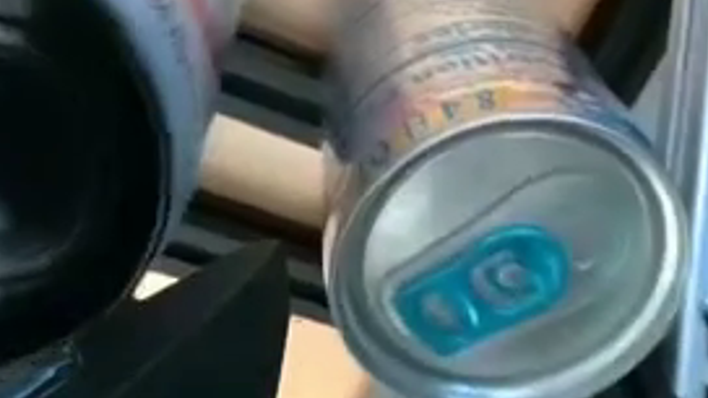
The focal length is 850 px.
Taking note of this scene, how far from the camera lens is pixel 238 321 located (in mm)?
91

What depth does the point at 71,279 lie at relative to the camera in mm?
128

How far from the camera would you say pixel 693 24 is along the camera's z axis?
0.203 m

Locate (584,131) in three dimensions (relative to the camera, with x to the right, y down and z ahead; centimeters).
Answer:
(3.5, -1.0, 12.5)

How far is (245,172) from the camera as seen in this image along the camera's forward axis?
264mm

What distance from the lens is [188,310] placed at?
0.278 ft

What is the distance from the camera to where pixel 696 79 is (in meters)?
0.196

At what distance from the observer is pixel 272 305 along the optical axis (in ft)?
0.333

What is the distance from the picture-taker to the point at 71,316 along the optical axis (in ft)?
0.424

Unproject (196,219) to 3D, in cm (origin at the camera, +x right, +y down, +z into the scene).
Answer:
(-4.7, 0.6, 26.5)

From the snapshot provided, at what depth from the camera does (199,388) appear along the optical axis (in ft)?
0.270
